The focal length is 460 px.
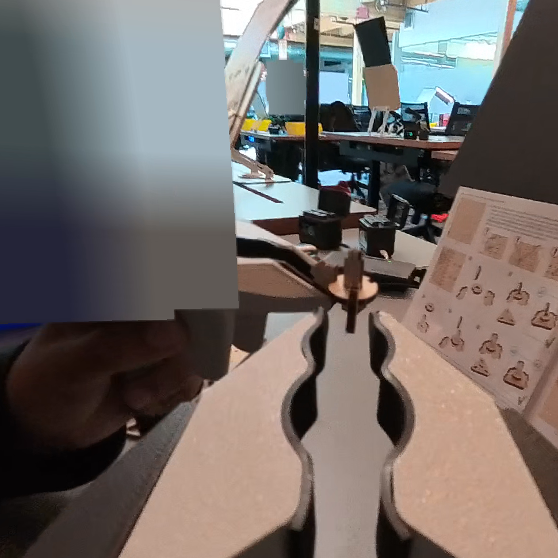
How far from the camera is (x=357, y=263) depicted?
6.18 inches

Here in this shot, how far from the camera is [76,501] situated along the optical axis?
75 mm

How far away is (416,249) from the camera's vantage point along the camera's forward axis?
820 millimetres

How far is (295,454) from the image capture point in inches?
3.09

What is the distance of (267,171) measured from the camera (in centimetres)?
144.4

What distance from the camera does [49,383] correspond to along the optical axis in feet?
0.747
